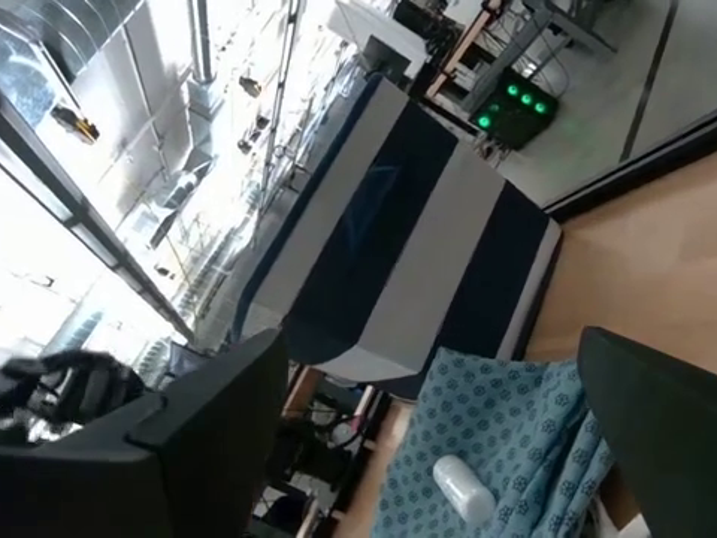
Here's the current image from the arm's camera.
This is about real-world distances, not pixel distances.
the spot at pixel [33, 393] → the spot at pixel [61, 53] length: 3.0 m.
distant one of the spot at pixel [33, 393], the spot at pixel [602, 99]: The spot at pixel [602, 99].
the spot at pixel [224, 94] to the spot at pixel [486, 127] dist: 2.8 m.
distance between the spot at pixel [602, 99] and the spot at pixel [208, 111]: 3.8 m.
the spot at pixel [61, 53] camera depth: 2.7 m.
